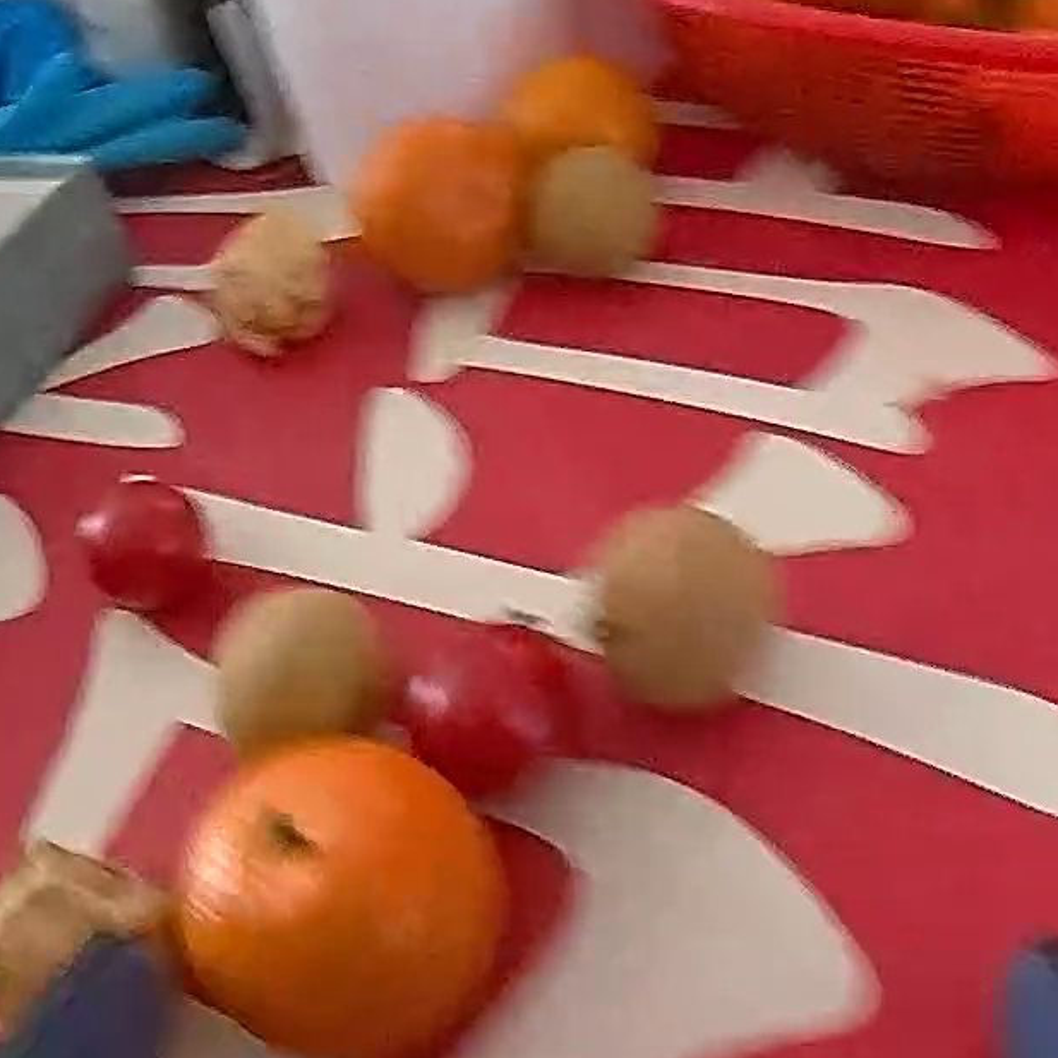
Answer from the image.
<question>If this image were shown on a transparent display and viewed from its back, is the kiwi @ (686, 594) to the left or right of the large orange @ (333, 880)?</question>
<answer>left</answer>
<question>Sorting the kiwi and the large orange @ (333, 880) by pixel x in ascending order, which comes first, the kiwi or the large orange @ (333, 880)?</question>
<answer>the large orange</answer>
